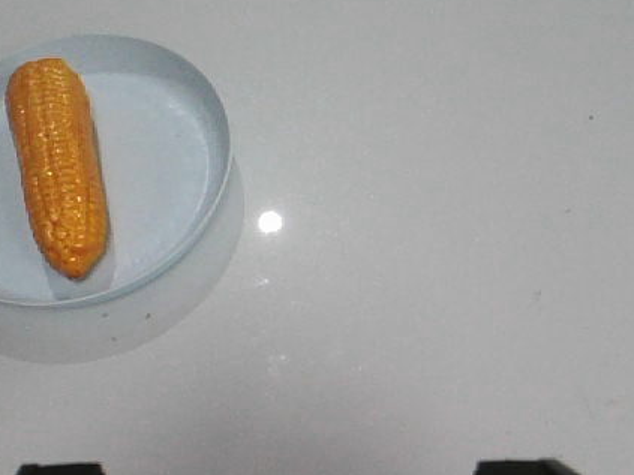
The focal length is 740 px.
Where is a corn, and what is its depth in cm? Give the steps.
Location: (48, 105)
Edge pixels: (21, 176), (98, 161)
Span in pixels = sqrt((98 - 21)**2 + (176 - 161)**2) = 78 px
Actual span ~ 4.0 cm
Depth = focal length * actual span / span in pixels = 740 * 4.0 / 78 = 37.9 cm
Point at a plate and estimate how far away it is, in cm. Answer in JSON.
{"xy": [159, 111], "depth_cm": 44.6}
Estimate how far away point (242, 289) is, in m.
0.390
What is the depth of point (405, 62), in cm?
44.6
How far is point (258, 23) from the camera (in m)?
0.473
